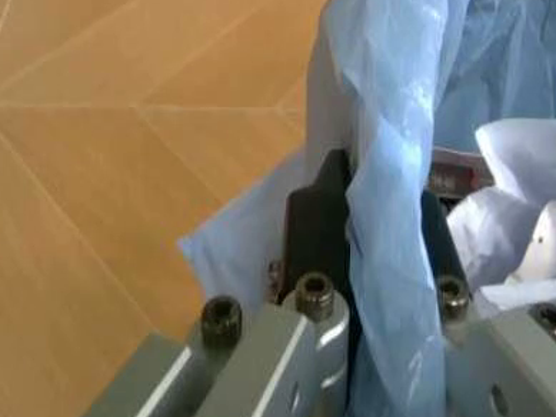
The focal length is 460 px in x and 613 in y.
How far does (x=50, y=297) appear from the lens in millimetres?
530

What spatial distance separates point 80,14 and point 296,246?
2.400 feet

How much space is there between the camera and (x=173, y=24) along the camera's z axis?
29.03 inches

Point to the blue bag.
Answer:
(395, 190)

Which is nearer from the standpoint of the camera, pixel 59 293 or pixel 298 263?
pixel 298 263

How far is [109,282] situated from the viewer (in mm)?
543

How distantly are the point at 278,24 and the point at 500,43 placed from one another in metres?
0.61

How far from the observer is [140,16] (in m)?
0.74

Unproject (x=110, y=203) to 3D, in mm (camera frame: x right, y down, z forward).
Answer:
(-203, -6, 587)

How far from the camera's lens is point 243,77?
700 mm

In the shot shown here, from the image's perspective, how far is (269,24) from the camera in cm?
75.9

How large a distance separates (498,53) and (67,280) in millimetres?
496

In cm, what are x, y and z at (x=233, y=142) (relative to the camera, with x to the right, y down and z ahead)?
(-5.9, -7.0, 64.5)

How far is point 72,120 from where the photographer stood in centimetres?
63.7

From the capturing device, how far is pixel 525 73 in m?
0.18

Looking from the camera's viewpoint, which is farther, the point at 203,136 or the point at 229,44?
the point at 229,44

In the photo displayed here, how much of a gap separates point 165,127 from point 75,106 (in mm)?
123
